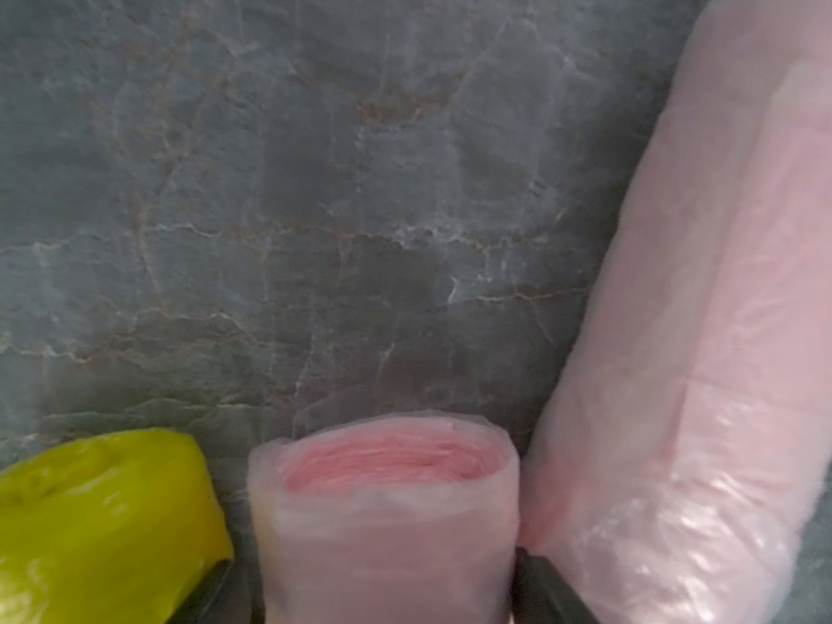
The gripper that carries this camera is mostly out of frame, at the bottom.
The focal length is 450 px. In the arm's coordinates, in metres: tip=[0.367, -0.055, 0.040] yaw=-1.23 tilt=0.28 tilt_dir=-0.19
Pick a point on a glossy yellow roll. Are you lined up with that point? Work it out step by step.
Glossy yellow roll: at (53, 569)
Going straight down, the gripper lands at: (372, 589)
Gap right in the picture ≈ -0.054 m
Gap up in the picture ≈ 0.018 m
Picture right, in the arm's axes = (cos(yaw), sin(yaw)) = (cos(-1.23), sin(-1.23)) = (0.334, -0.942)
Picture up, in the arm's axes = (-sin(yaw), cos(yaw)) = (0.942, 0.334)
Move = gap right × picture right + gap up × picture up = -0.054 × (0.334, -0.942) + 0.018 × (0.942, 0.334) = (-0.001, 0.057) m
Target = tip + move = (0.367, -0.055) + (-0.001, 0.057) = (0.366, 0.002) m
Distance to move = √((-0.001)² + 0.057²) = 0.057 m
Lined up (within 0.02 m)? 0.057 ≥ 0.02, so no
